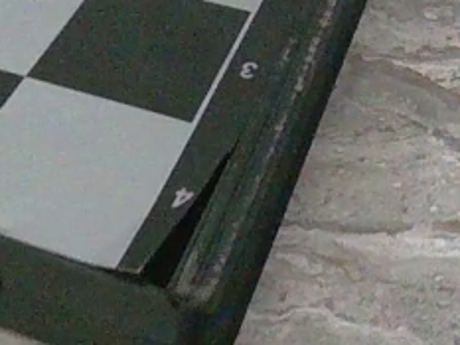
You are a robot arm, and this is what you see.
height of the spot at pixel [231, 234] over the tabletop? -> Its height is 4.2 cm.
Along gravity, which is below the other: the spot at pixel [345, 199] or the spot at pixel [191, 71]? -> The spot at pixel [345, 199] is lower.
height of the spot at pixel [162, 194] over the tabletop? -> Its height is 4.1 cm.
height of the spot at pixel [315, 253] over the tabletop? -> Its height is 0.0 cm.
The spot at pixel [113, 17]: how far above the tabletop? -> It's 4.0 cm up.
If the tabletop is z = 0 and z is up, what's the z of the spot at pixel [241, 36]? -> It's 4.0 cm up.
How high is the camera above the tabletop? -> It's 15.9 cm up.
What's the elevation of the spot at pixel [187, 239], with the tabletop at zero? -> It's 4.2 cm up.
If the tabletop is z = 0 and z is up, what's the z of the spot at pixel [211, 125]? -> It's 4.1 cm up.
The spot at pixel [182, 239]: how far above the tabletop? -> It's 4.2 cm up.
